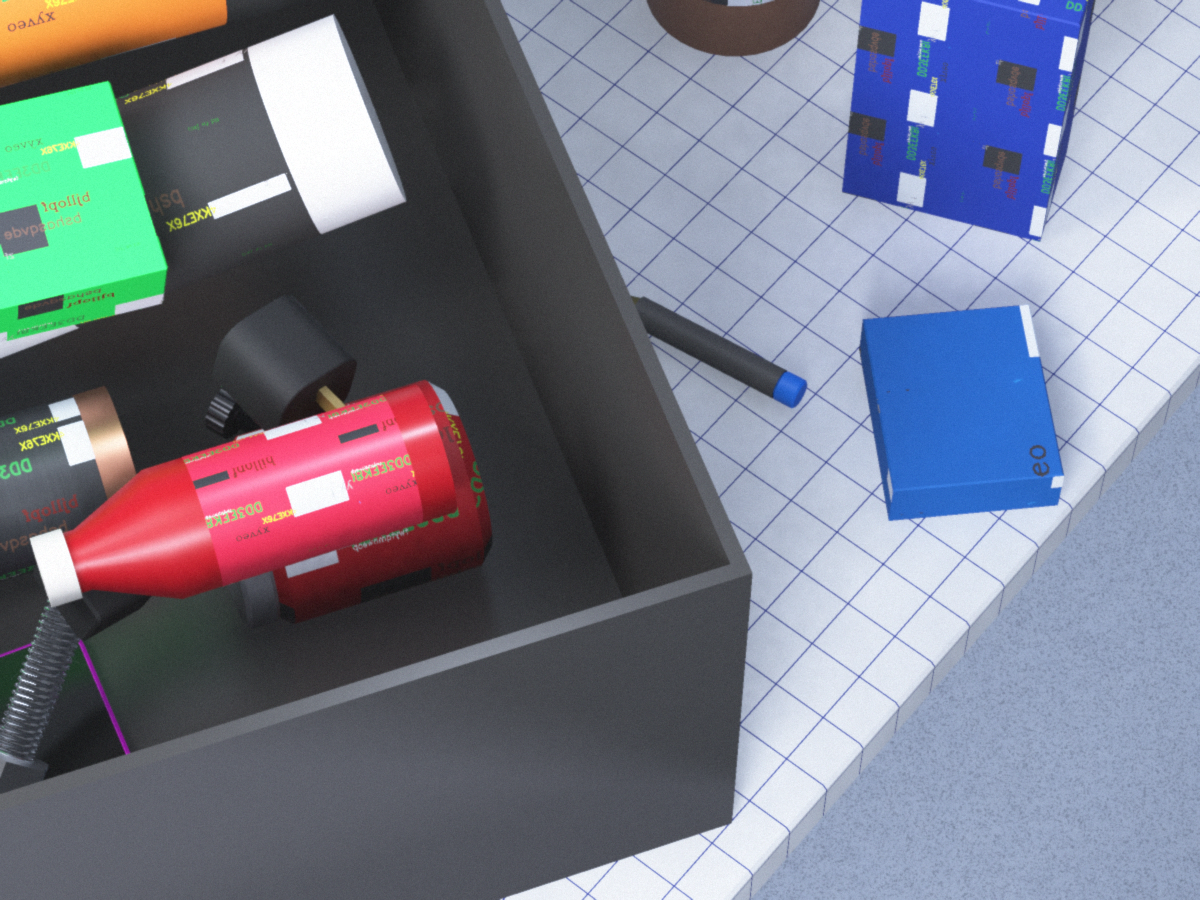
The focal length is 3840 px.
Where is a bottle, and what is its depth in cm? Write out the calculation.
Position in the image: (258, 504)
Edge pixels: (40, 572), (443, 446)
Size in pixels = sqrt((443 - 40)**2 + (572 - 446)**2) = 422 px
Actual size ~ 17.3 cm
Distance = focal length * actual size / size in pixels = 3840 * 17.3 / 422 = 157.4 cm
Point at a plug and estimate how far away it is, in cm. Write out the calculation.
Position in the image: (283, 365)
Edge pixels: (238, 323), (326, 411)
Size in pixels = sqrt((326 - 238)**2 + (411 - 323)**2) = 124 px
Actual size ~ 5.3 cm
Distance = focal length * actual size / size in pixels = 3840 * 5.3 / 124 = 164.1 cm
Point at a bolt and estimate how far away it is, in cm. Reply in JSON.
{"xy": [34, 701], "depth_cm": 162.8}
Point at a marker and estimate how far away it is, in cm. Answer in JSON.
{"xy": [720, 353], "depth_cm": 177.0}
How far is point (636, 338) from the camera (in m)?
1.53
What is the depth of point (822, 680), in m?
1.70
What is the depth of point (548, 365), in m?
1.72
